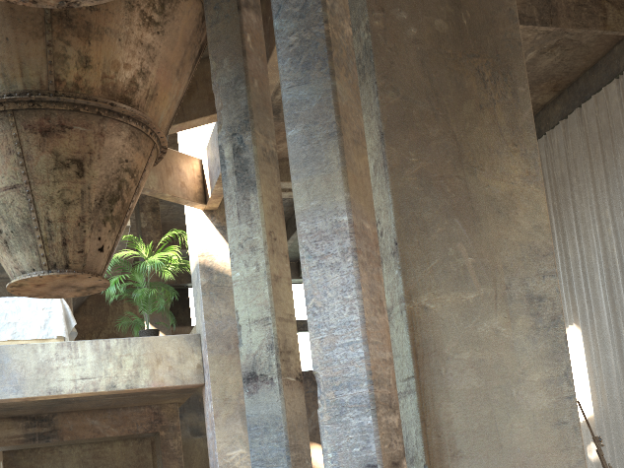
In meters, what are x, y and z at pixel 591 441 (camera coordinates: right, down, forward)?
(5.79, 4.25, 17.20)

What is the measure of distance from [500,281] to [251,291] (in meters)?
1.80

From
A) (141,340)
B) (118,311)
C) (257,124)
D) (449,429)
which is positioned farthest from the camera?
(118,311)

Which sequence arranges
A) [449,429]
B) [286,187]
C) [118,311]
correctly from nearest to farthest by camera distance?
[449,429] → [286,187] → [118,311]

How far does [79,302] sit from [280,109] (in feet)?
39.1

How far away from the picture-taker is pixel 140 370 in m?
11.8

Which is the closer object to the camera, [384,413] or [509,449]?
[384,413]

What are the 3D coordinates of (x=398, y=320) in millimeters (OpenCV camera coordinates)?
(531, 528, 5275)

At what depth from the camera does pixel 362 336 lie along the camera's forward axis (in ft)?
14.0

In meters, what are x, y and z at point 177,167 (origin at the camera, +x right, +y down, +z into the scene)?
(-1.76, -0.86, 11.88)

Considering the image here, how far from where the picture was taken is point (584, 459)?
5193 mm

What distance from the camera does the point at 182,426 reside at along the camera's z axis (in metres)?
27.7

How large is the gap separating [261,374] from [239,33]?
8.28 ft

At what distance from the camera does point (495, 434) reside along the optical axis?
16.7 feet

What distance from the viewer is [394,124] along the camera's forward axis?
18.2 ft

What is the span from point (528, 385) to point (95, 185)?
388 cm

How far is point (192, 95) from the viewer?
9571 millimetres

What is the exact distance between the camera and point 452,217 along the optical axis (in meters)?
5.45

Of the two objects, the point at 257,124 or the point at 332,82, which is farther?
the point at 257,124

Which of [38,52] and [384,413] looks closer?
[384,413]

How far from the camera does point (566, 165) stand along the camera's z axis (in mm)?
18306

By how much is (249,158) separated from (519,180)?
77.1 inches

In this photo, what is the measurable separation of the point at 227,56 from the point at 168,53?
1074 millimetres
